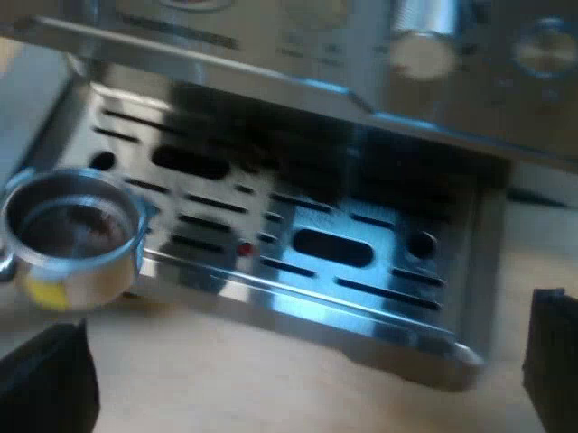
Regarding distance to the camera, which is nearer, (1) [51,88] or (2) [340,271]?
(2) [340,271]

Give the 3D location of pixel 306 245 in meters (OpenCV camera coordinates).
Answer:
(0.006, 0.013, 0.360)

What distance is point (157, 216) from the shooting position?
0.365m

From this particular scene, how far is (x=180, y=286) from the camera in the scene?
354mm

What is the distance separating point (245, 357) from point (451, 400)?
14.1cm

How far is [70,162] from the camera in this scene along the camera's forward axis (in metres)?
0.379

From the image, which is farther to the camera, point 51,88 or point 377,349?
point 51,88

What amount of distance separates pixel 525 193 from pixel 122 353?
12.86 inches

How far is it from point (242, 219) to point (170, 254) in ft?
0.170

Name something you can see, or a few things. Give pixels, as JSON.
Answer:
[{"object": "silver knob", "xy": [423, 52]}]

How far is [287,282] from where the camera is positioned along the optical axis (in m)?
0.348

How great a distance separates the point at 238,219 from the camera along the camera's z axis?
0.365 metres

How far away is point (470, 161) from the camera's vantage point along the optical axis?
374mm

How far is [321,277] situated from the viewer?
1.147 feet

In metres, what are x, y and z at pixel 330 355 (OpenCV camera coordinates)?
(0.023, 0.090, 0.382)

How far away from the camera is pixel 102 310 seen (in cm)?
39.2

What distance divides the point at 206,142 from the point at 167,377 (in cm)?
16.4
